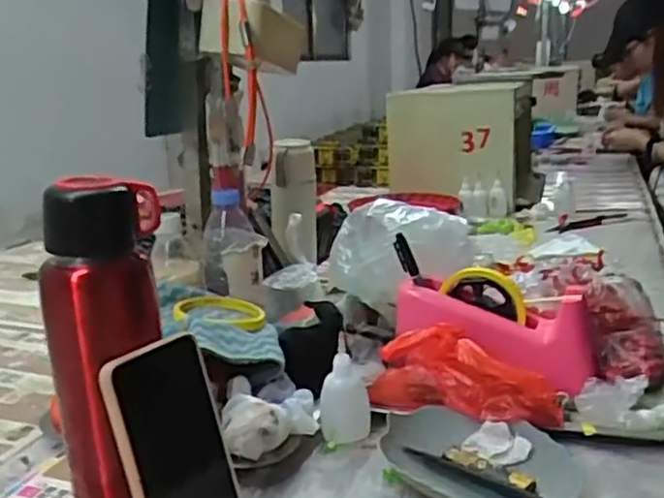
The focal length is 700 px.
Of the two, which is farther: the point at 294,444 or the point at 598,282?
the point at 598,282

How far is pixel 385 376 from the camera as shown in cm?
66.1

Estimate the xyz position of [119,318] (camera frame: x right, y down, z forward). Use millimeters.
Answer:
(-144, 47, 473)

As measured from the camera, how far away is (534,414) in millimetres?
596

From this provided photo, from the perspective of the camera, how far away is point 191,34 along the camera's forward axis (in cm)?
84.6

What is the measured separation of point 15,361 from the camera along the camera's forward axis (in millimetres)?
838

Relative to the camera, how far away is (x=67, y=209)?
44.6 centimetres

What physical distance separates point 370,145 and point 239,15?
45.68 inches

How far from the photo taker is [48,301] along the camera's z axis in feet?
1.530

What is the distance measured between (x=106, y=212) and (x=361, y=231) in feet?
1.196

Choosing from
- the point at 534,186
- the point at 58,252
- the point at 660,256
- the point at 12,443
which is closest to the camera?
the point at 58,252

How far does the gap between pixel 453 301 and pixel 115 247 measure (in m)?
0.366

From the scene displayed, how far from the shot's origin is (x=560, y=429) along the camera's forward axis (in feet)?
1.941

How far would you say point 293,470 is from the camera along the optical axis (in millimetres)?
583

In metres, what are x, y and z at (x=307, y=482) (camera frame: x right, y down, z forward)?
(-0.020, 0.192, 0.574)

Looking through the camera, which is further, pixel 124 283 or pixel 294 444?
pixel 294 444

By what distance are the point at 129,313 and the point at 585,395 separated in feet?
1.286

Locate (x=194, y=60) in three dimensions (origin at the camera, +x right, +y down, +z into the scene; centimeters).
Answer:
(-16.8, -23.0, 85.3)

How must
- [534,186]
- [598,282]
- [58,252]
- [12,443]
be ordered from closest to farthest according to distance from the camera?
1. [58,252]
2. [12,443]
3. [598,282]
4. [534,186]

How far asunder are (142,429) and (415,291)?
29.6 cm

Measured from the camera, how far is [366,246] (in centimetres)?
78.7

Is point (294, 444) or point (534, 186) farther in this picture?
point (534, 186)

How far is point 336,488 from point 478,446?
12.6cm
